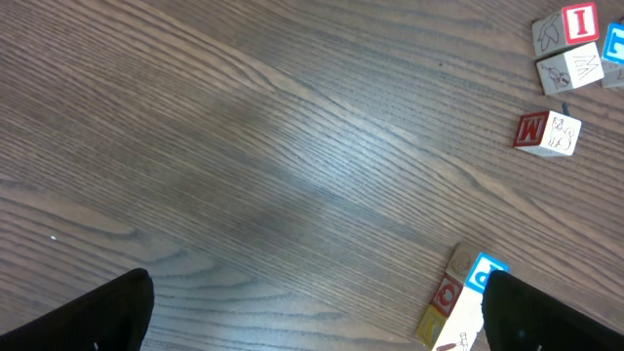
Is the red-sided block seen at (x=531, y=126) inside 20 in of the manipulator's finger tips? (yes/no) yes
